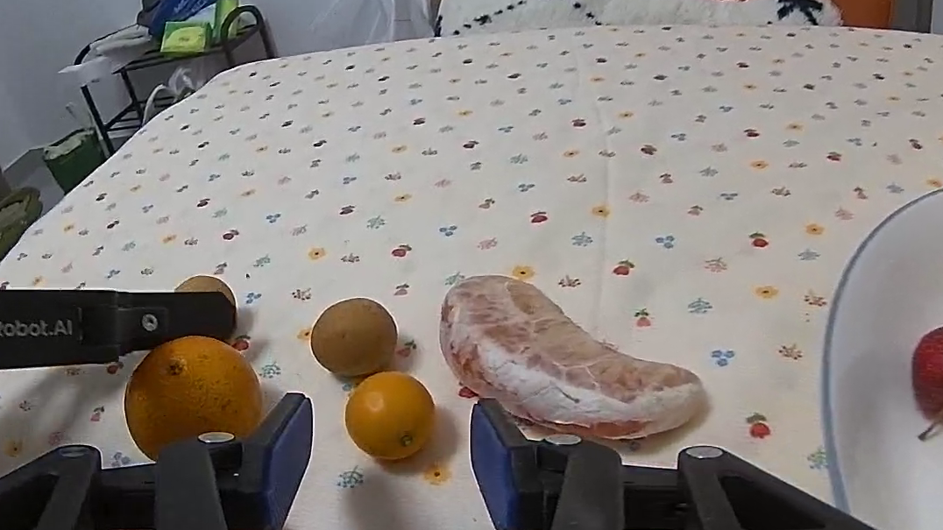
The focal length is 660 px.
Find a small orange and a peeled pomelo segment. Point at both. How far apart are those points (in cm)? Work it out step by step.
Small orange: at (391, 413), depth ≈ 17.4 cm
Peeled pomelo segment: at (564, 368), depth ≈ 17.3 cm
Gap in the image plane ≈ 4.9 cm
Depth gap = 17.4 - 17.3 = 0.1 cm
Straight-line distance = sqrt(gap in the image plane^2 + depth gap^2) = sqrt(4.9^2 + 0.1^2) = 4.9 cm
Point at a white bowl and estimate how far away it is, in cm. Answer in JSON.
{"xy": [897, 464], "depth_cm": 12.5}
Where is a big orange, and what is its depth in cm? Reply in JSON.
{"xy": [194, 396], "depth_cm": 18.0}
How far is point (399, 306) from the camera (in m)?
0.239
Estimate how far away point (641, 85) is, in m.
0.342
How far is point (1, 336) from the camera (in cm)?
13.6
